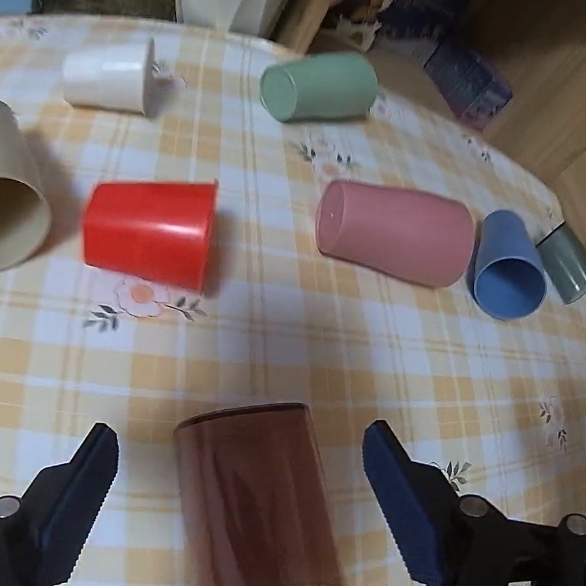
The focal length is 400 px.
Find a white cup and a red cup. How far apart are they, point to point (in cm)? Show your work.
White cup: at (109, 76), depth ≈ 24.7 cm
Red cup: at (152, 232), depth ≈ 19.0 cm
Offset across the image ≈ 14.8 cm
Depth offset = 24.7 − 19.0 = 5.7 cm
Straight-line distance = √(offset across the image² + depth offset²) = √(14.8² + 5.7²) = 15.9 cm
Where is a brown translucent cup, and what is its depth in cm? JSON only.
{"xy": [257, 523], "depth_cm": 13.5}
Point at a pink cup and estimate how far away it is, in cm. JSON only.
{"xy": [412, 234], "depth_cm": 25.0}
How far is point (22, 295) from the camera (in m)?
0.206
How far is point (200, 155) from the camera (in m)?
0.294
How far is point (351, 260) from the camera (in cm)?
29.4
